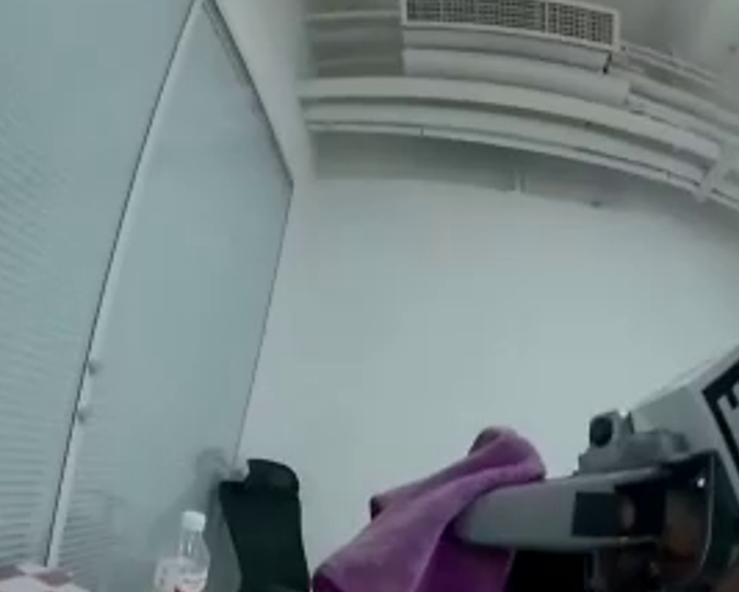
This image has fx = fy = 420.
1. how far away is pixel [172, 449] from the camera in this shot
Approximately 111 cm.
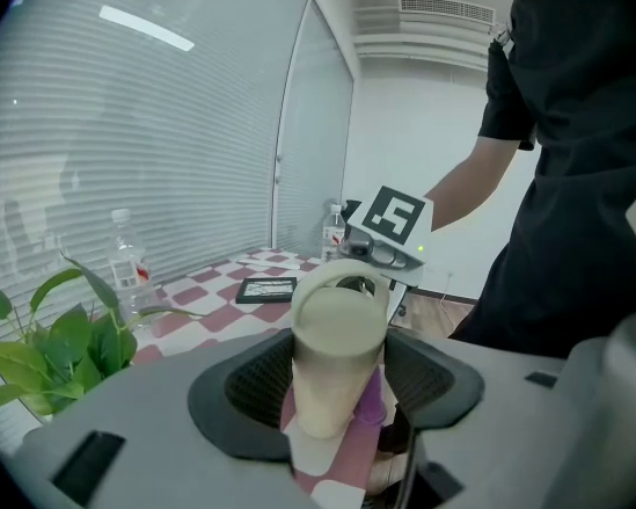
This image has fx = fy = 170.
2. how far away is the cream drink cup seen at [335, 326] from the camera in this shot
Approximately 10 cm.
